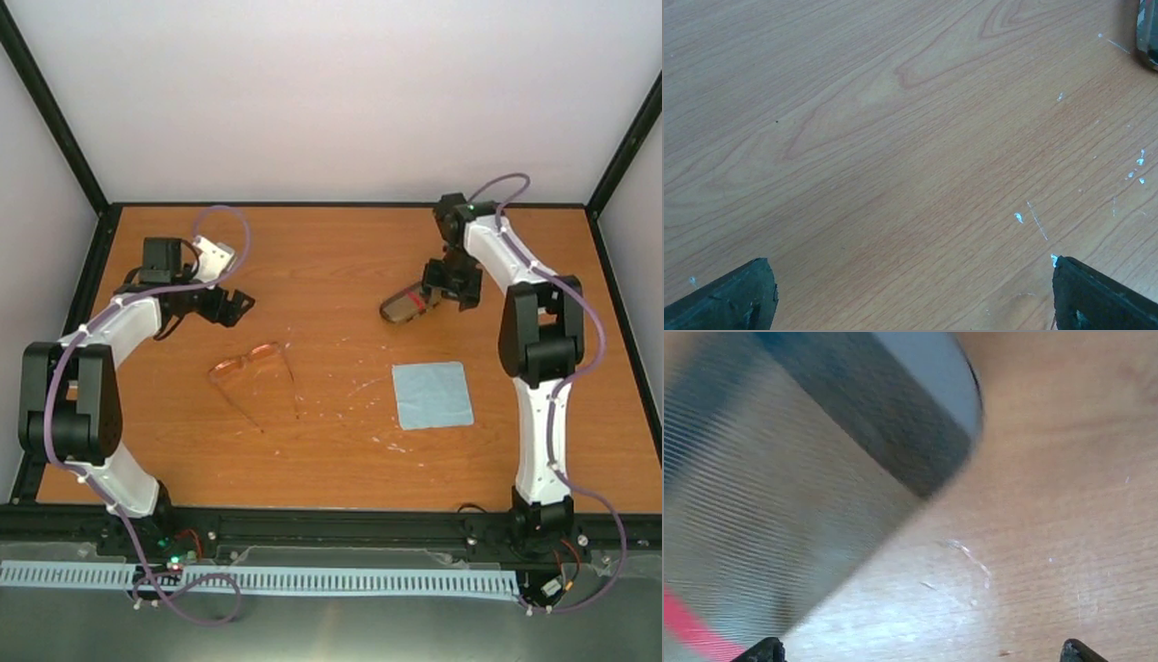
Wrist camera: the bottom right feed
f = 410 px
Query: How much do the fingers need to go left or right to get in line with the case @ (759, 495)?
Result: 1.9 in to the left
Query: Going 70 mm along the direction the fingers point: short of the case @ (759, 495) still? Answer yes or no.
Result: no
